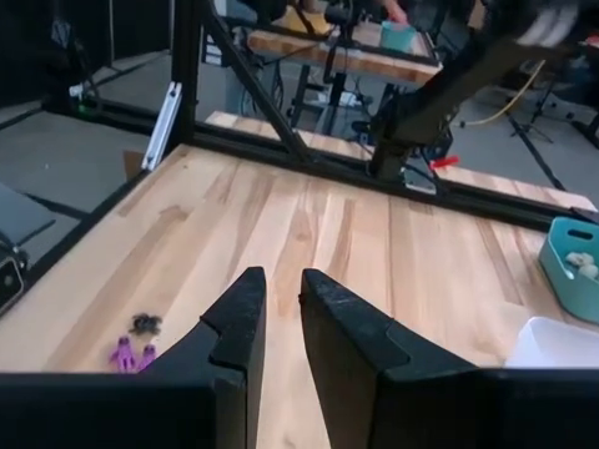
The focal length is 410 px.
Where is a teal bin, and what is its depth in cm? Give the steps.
Position in the image: (398, 33)
Endpoints: (381, 33), (412, 39)
Size in pixels = sqrt((412 - 381)**2 + (39 - 33)**2) = 32 px
True size ~ 13.0 cm
Distance from the camera = focal length * true size / size in pixels = 410 * 13.0 / 32 = 166.6 cm
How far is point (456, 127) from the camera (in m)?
3.581
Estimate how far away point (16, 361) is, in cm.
34.6
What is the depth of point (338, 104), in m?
2.996
